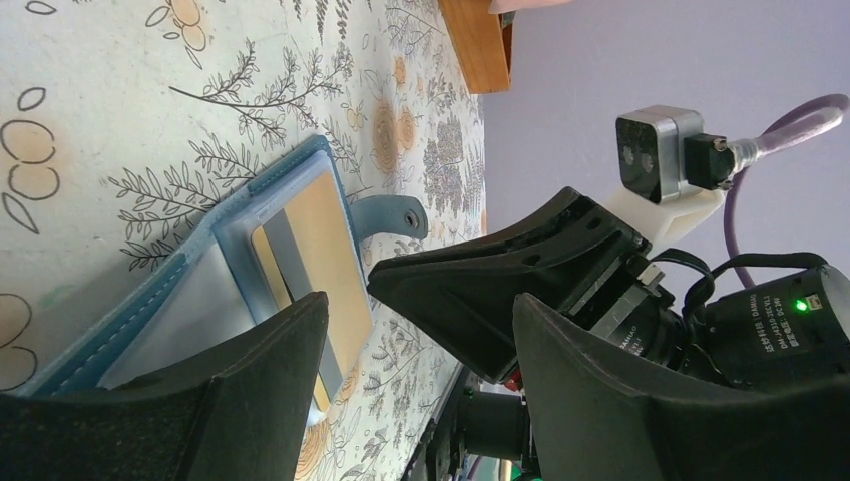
From the jaws, how far left or right is the card holder near (210, 293) in inches? Leave out the unit. Use signs: + is left. 2.4
